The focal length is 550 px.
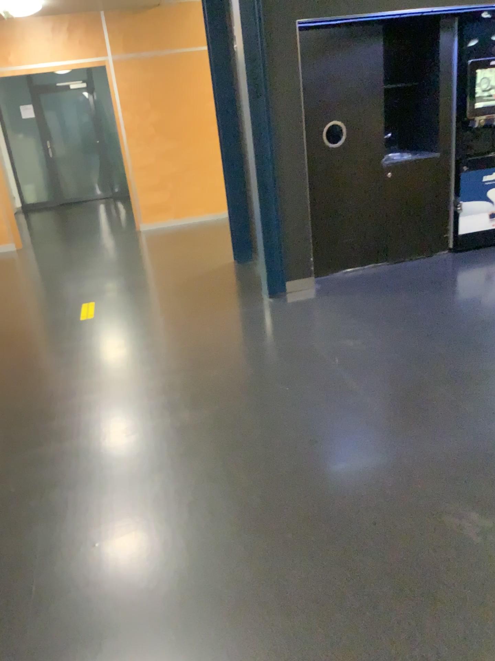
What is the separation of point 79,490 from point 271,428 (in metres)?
0.88

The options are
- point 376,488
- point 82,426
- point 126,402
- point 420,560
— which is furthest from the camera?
point 126,402

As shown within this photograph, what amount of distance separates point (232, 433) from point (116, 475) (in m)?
0.55

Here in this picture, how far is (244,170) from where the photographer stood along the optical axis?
4.04 meters

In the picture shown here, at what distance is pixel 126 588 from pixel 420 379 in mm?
1730

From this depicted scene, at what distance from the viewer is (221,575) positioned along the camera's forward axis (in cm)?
180

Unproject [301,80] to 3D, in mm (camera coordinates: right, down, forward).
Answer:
(393, -1726, 3928)

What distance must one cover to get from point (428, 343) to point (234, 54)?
231 centimetres

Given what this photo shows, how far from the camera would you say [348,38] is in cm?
401

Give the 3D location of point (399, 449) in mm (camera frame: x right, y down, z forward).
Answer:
(641, 526, 2311)

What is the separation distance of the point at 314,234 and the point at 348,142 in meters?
0.75

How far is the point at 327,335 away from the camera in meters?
3.47

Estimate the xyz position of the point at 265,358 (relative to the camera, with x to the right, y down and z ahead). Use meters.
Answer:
(0.11, 0.21, 3.27)

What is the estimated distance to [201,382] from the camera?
3092 mm

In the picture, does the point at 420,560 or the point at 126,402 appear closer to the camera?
the point at 420,560

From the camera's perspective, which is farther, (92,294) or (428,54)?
(92,294)

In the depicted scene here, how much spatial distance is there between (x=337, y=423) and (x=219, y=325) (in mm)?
1495

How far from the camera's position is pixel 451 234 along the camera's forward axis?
15.4ft

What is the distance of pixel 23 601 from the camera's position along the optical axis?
71.1 inches

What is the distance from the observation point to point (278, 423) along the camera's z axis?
2617 mm

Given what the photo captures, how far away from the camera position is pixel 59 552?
1.98m

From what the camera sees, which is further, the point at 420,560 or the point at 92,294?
the point at 92,294

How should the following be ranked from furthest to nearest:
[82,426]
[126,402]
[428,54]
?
1. [428,54]
2. [126,402]
3. [82,426]
